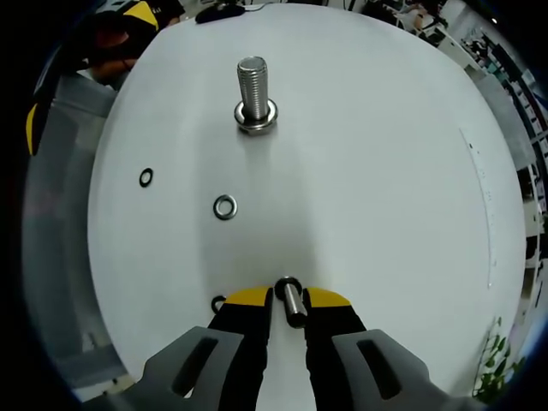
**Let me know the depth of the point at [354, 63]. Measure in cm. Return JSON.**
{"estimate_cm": 17.4}

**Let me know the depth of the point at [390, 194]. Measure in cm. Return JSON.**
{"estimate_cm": 14.0}

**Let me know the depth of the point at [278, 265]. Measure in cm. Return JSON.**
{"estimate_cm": 12.7}

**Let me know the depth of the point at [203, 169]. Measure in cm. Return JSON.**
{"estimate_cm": 13.8}

